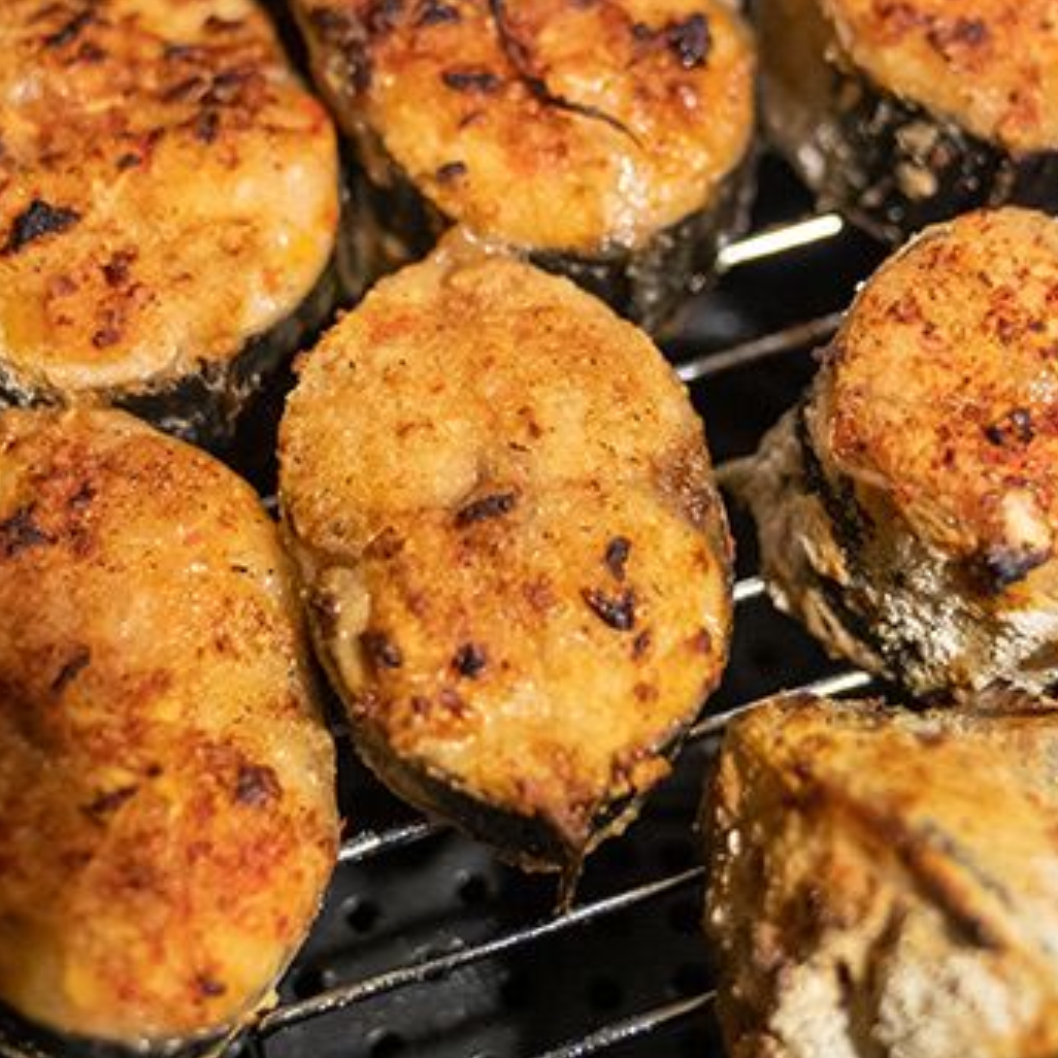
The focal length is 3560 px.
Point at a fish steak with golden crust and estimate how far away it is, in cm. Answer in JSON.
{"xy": [508, 549], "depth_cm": 40.4}
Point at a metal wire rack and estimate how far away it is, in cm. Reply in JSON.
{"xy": [598, 1003], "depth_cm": 44.1}
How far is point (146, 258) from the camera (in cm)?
43.2
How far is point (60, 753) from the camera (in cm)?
39.4
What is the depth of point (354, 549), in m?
0.409
